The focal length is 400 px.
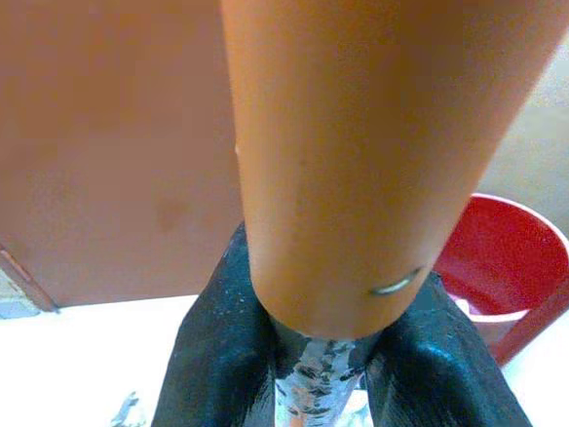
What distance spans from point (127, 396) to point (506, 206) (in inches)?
32.04

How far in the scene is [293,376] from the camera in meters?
0.07

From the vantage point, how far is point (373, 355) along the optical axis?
0.238 feet

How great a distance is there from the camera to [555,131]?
66.5 centimetres

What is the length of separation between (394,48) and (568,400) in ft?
3.00

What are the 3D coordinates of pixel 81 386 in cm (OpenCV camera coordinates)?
(-42.3, 36.1, 81.6)

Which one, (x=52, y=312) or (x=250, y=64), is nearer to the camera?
(x=250, y=64)

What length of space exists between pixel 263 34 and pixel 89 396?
942 millimetres

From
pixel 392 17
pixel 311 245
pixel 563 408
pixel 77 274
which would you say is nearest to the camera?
pixel 392 17

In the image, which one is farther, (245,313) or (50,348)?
(50,348)

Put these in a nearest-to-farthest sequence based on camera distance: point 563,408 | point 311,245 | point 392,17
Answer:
point 392,17, point 311,245, point 563,408

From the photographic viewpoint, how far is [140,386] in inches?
31.59

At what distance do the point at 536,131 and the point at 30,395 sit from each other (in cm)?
108.8

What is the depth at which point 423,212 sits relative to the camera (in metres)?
0.05

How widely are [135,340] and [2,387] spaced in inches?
11.27

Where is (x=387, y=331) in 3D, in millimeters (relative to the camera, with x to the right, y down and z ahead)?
(17, 20, 67)

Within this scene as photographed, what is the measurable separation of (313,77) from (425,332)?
0.04 metres

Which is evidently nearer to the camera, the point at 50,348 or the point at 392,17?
the point at 392,17

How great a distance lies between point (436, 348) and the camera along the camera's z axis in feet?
0.20

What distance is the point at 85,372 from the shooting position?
836 millimetres

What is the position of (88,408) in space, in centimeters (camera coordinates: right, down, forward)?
(-39.2, 39.0, 78.1)

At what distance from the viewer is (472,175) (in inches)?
2.03

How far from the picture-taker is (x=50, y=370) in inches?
33.37
